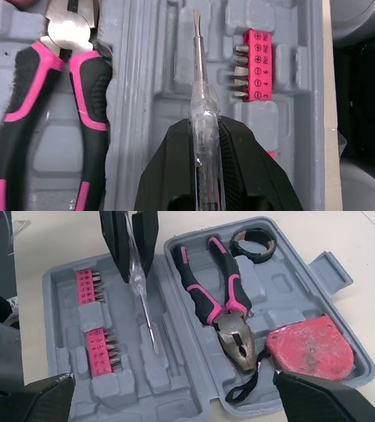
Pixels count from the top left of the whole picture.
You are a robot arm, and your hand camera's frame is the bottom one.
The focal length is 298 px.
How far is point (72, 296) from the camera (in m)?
0.301
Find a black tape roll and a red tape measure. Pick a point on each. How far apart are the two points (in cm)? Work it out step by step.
Black tape roll: pixel (251, 244), depth ~ 31.0 cm
Red tape measure: pixel (310, 349), depth ~ 23.1 cm
Difference in the image plane ~ 11.2 cm
Depth difference = 31.0 - 23.1 = 7.9 cm
Total distance = sqrt(difference in the image plane**2 + depth difference**2) = sqrt(11.2**2 + 7.9**2) = 13.7 cm
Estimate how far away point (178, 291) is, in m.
0.278
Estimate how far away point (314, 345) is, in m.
0.232
